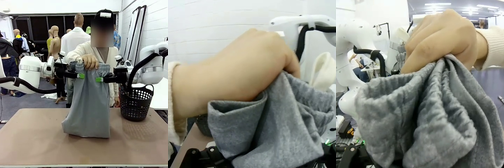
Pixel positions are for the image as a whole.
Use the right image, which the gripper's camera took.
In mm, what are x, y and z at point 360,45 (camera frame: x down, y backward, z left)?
(-165, -496, 259)

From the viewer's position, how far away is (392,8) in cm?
342.8

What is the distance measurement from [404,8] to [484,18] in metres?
4.320

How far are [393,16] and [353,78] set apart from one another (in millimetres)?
3561

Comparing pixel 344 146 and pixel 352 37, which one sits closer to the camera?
pixel 352 37

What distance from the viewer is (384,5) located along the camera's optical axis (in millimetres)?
3371

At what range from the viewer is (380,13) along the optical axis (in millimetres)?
3462

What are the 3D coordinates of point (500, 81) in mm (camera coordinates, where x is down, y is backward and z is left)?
(-77, -2976, -2189)

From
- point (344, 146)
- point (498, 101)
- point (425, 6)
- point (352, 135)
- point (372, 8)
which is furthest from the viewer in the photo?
point (425, 6)

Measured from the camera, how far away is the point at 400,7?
3448 mm

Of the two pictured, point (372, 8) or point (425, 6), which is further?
point (425, 6)

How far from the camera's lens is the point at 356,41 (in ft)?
1.623

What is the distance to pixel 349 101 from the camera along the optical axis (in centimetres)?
60.4

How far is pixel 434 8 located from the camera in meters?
5.180

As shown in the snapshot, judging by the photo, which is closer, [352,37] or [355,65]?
[352,37]

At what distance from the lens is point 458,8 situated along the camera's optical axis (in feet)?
16.898

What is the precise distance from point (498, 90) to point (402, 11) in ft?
11.526

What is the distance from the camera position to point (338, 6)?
2.535m

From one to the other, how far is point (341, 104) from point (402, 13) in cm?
374.8

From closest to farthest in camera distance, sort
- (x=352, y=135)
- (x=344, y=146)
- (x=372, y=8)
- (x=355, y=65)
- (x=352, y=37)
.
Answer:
1. (x=352, y=37)
2. (x=344, y=146)
3. (x=352, y=135)
4. (x=355, y=65)
5. (x=372, y=8)

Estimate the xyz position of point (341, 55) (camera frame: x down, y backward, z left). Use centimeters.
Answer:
(-15.5, -58.5, 42.6)

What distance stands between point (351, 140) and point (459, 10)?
642.1 centimetres

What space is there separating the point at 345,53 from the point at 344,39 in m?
0.113
